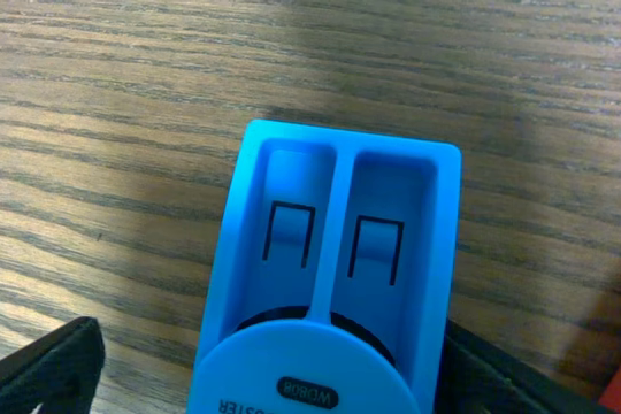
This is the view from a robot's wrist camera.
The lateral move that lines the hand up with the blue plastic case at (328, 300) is 0.016 metres right.
